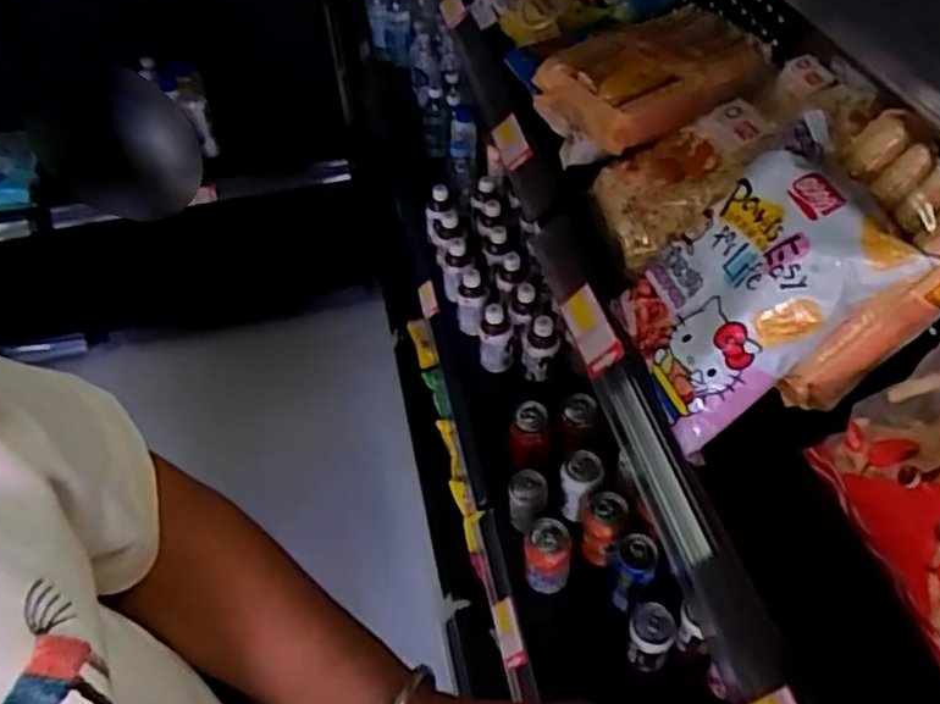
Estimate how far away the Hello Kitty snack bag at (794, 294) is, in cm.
57.6
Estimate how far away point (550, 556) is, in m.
1.026
